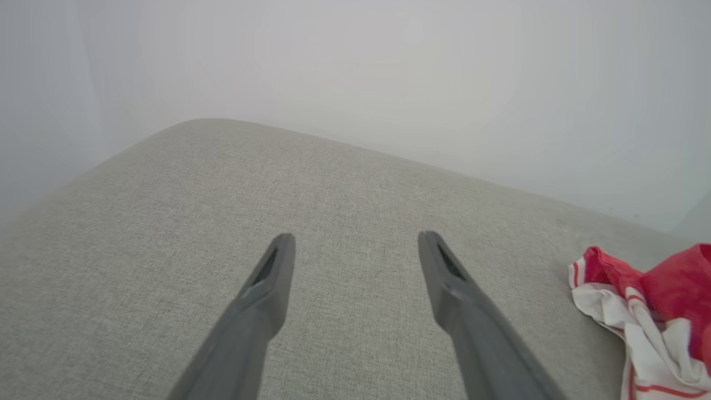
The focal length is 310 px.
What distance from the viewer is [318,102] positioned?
2.025 feet

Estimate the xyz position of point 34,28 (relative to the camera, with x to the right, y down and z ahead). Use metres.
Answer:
(-0.583, -0.311, 0.533)

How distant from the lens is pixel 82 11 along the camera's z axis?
56.2 centimetres

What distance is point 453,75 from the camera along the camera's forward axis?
56.1 centimetres

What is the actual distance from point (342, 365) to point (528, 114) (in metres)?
0.583

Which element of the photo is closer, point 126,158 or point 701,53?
point 126,158

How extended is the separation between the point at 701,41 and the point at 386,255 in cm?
67.5

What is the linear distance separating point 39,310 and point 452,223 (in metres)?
0.341

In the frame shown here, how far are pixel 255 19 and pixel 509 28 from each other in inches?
17.16

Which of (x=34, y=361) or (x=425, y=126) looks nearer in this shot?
(x=34, y=361)

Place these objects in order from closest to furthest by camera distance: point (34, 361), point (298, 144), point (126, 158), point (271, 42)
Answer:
point (34, 361) < point (126, 158) < point (298, 144) < point (271, 42)

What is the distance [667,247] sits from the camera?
40.8 centimetres

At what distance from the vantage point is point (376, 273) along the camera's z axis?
0.259 m

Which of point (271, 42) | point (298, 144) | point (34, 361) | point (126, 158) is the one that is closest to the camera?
point (34, 361)

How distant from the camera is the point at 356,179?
1.254 ft

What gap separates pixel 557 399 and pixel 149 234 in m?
0.290

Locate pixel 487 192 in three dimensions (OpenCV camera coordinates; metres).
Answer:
(0.184, -0.011, 0.429)

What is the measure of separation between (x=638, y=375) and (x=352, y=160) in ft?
1.149

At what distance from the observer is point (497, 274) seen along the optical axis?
282 mm

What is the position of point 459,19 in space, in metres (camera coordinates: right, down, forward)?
(0.175, -0.302, 0.509)

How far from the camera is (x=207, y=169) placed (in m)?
0.353

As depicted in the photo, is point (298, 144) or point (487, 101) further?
point (487, 101)

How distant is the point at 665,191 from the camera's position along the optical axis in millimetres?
643
